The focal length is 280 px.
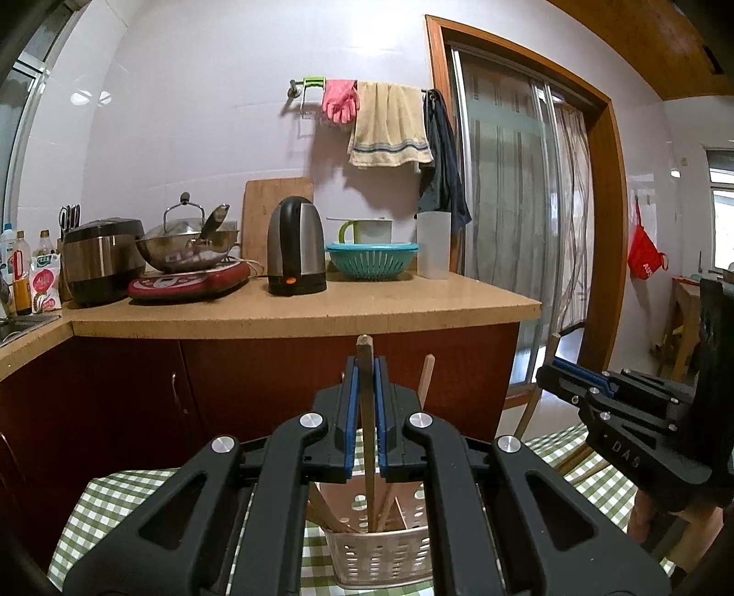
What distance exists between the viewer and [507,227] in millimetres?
1439

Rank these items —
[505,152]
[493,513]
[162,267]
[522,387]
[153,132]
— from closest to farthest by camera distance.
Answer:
[493,513], [162,267], [153,132], [505,152], [522,387]

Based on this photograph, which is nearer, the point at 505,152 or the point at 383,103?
the point at 383,103

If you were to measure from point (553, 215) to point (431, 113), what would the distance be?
3.161 ft

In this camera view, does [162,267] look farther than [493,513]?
Yes

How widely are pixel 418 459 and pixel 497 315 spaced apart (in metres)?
0.539

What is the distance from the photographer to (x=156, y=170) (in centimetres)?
83.9

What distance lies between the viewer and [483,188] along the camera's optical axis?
1371mm

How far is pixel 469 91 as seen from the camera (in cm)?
123.1

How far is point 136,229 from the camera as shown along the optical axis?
25.39 inches

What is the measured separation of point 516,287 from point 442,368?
1216 mm

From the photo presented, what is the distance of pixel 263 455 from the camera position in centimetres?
6.6

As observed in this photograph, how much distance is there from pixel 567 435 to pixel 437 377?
11.98 inches

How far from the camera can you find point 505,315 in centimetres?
54.6

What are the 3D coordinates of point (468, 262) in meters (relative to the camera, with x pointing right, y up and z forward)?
(0.467, 0.155, 1.244)

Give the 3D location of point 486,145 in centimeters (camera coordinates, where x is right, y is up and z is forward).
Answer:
(67.2, 84.3, 132.3)

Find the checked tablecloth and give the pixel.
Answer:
(115, 495)

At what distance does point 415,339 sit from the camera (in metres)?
0.538

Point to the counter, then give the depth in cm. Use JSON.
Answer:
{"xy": [303, 317], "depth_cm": 48.3}
